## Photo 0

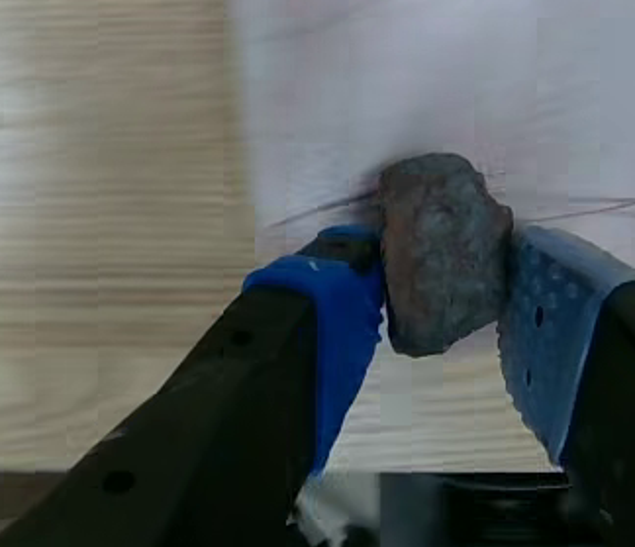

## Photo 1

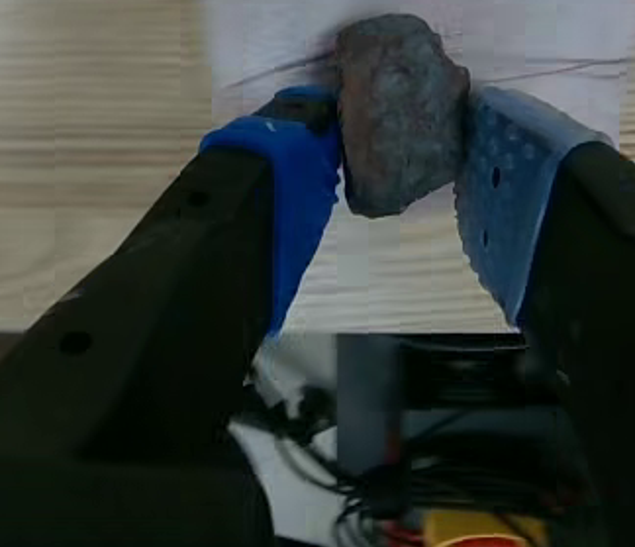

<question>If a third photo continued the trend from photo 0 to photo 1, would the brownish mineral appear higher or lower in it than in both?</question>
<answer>higher</answer>
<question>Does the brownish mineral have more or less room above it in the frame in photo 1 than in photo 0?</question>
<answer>less</answer>
